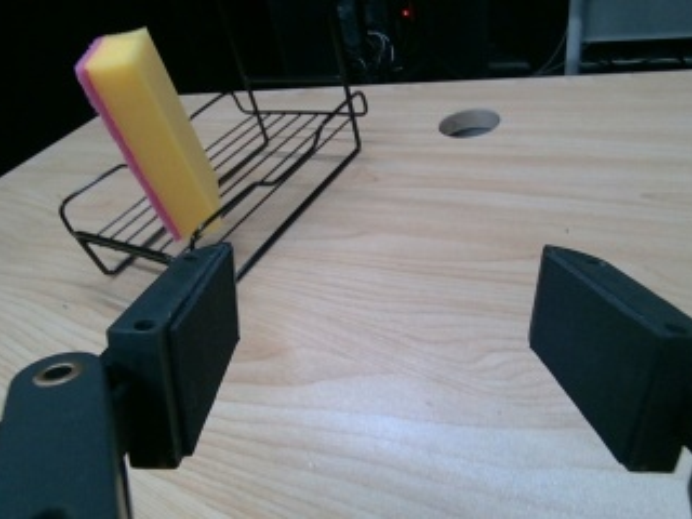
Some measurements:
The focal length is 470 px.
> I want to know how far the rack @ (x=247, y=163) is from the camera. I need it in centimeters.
43.6 centimeters
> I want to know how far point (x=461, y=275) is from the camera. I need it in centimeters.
26.0 centimeters
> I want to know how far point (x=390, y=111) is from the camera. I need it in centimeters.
44.3 centimeters
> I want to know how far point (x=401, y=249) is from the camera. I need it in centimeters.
28.9 centimeters
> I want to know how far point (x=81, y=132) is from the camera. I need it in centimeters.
64.0 centimeters
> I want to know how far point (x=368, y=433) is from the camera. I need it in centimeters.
20.4 centimeters
